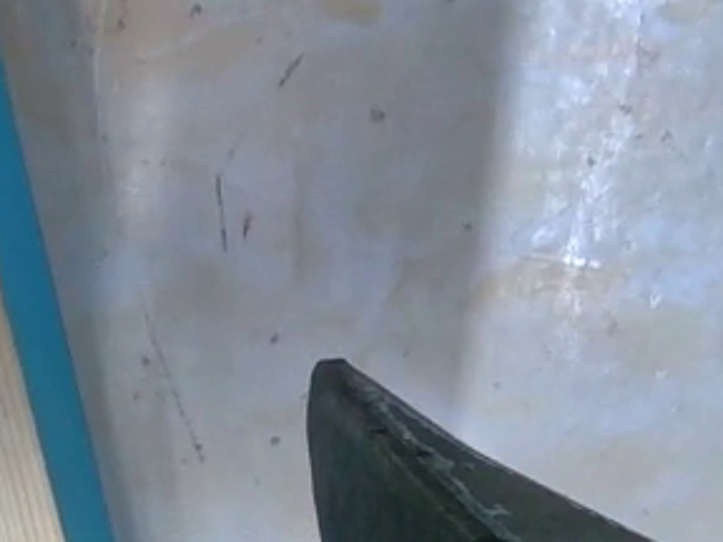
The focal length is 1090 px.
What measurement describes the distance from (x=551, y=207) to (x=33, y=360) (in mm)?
75

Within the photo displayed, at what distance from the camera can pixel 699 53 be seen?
0.488ft

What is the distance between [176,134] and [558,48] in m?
0.05

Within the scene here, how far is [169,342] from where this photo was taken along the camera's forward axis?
16.5 centimetres

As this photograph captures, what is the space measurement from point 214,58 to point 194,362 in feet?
0.16

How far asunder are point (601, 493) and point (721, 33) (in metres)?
0.07

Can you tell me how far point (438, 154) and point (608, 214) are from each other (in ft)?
0.08

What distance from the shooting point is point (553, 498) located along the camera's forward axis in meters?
0.10

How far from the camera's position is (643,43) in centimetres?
14.8

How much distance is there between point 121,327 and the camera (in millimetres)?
164

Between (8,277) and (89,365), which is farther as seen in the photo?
(89,365)

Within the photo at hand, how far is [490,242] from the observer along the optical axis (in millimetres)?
159

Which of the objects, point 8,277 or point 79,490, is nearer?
point 8,277

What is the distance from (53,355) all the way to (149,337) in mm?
15

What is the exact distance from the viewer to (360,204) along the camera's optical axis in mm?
157

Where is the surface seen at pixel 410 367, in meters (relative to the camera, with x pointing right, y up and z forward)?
(0.006, -0.014, 0.167)

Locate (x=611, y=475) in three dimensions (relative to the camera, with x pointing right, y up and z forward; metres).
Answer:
(0.035, -0.030, 0.175)

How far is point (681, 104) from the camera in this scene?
151mm

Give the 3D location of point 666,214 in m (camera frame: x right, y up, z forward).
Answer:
(0.039, 0.008, 0.158)

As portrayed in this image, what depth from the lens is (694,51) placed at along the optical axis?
14.9 cm
